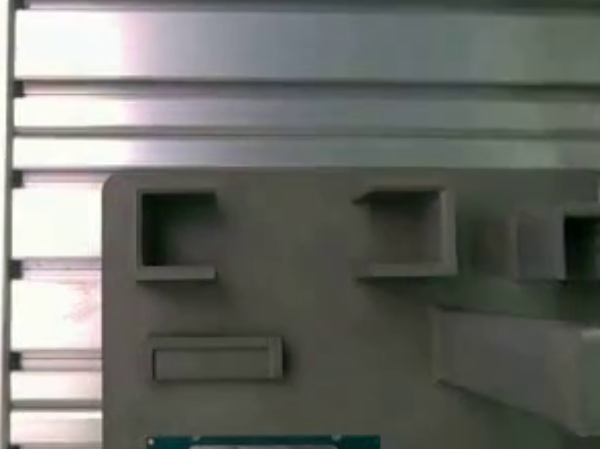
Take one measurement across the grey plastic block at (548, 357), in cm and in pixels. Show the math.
Real span ~ 2.6 cm
Endpoints: (544, 416), (552, 321)
Span in pixels = sqrt((552 - 544)**2 + (416 - 321)**2) = 95 px
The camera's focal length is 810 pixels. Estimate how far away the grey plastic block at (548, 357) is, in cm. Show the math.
Distance from the camera = focal length * real span / span in pixels = 810 * 2.6 / 95 = 22.2 cm
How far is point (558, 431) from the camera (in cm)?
34.8
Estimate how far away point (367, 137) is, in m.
0.359
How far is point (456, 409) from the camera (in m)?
0.346
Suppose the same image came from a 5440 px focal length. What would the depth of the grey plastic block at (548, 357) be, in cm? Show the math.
Distance from the camera = focal length * real span / span in pixels = 5440 * 2.6 / 95 = 148.9 cm
